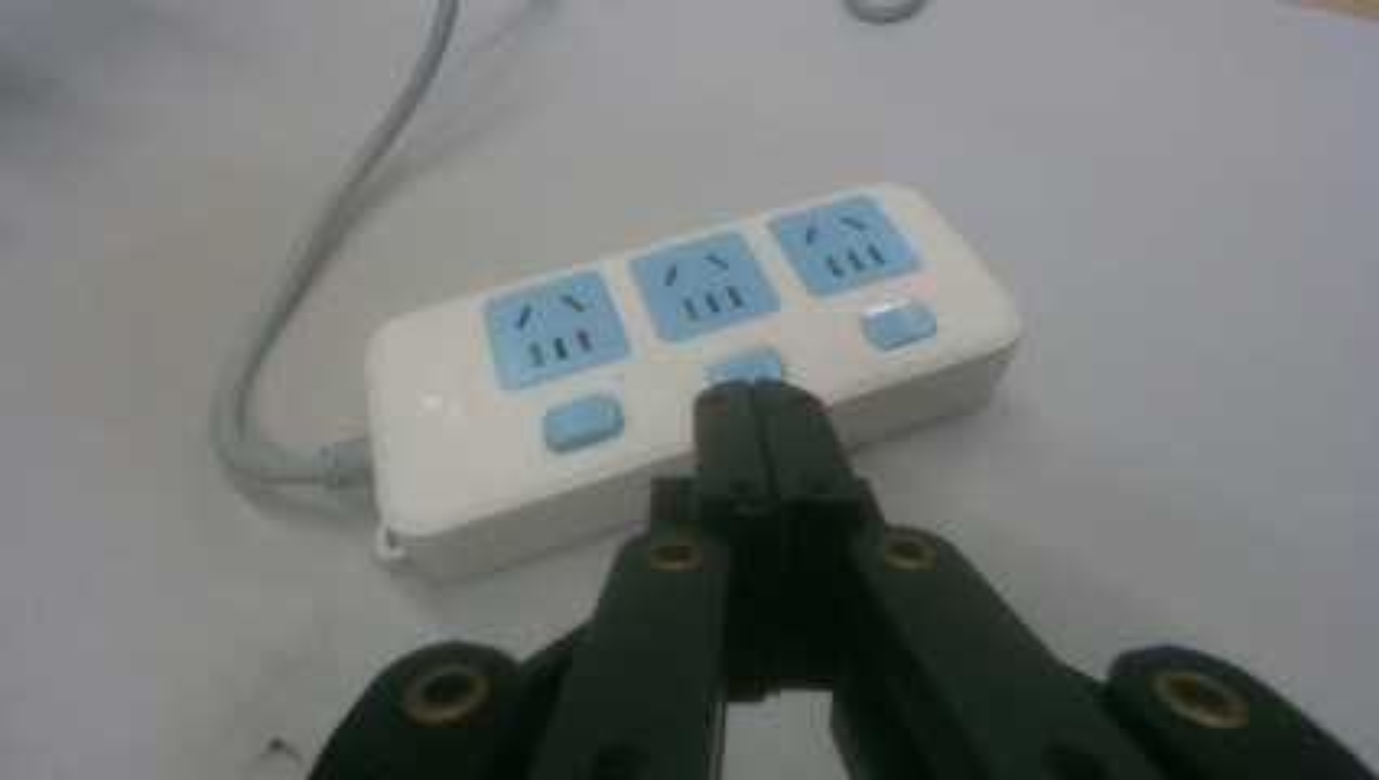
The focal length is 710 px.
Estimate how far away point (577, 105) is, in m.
0.300
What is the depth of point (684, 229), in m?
0.252
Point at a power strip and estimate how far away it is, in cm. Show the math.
Location: (538, 381)
Edges: (378, 466), (980, 266)
Apparent span = sqrt((980 - 378)^2 + (466 - 266)^2) = 634 px
Real span: about 16.4 cm
Distance = focal length * real span / apparent span = 710 * 16.4 / 634 = 18.4 cm
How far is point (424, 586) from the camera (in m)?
0.179
